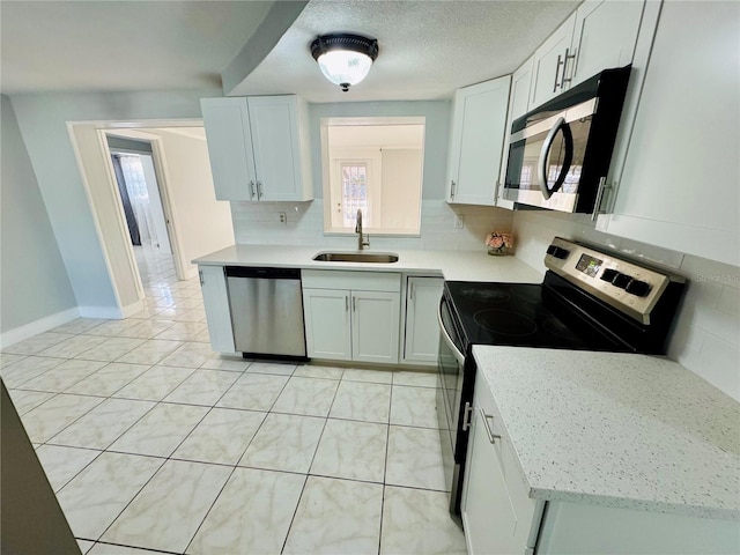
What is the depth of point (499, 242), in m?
2.441
